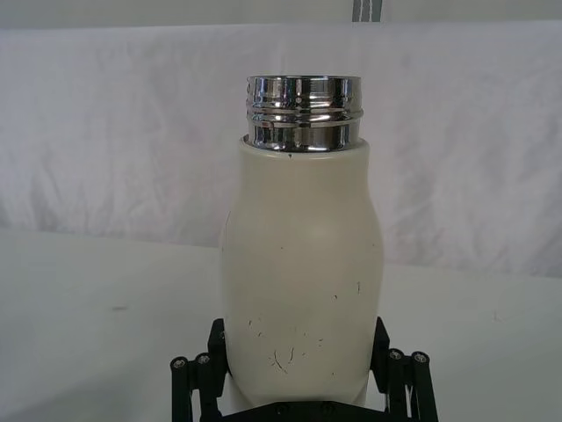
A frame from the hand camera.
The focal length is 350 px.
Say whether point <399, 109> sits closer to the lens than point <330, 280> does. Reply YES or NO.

NO

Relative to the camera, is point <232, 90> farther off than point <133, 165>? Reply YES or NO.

NO

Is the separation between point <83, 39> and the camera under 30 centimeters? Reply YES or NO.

NO

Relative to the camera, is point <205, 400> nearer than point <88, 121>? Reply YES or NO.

YES

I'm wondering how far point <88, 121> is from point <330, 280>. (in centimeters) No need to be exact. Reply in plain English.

It comes to 58 centimeters.

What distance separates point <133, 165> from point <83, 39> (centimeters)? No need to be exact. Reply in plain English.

Approximately 20 centimeters.

